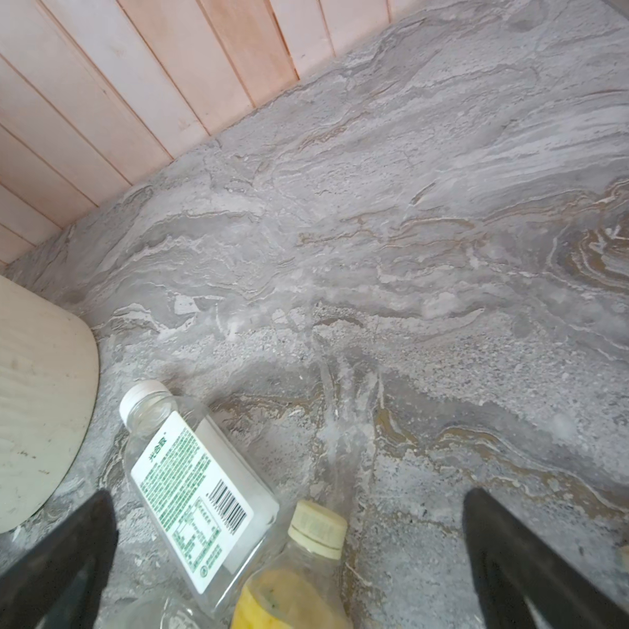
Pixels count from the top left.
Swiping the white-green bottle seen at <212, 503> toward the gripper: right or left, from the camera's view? Right.
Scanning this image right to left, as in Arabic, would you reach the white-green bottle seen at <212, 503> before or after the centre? After.
